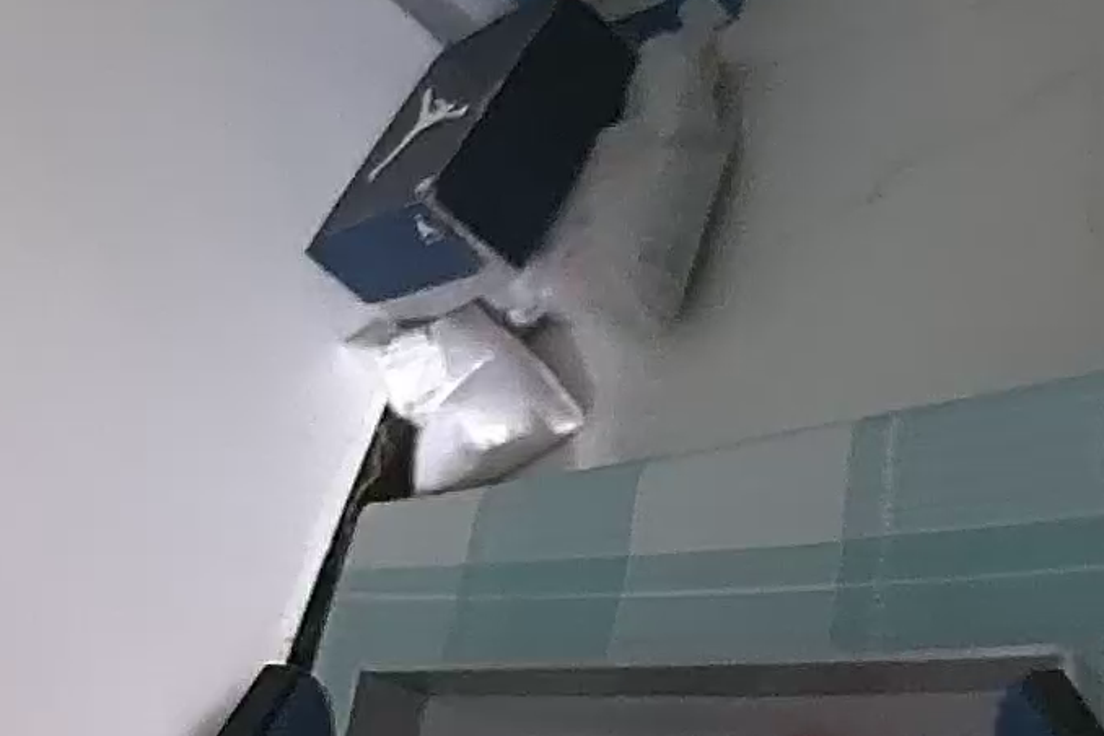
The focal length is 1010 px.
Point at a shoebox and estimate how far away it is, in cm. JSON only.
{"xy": [464, 178], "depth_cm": 94.0}
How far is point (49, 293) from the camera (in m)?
0.88
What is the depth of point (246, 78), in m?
1.05
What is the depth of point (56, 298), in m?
0.88
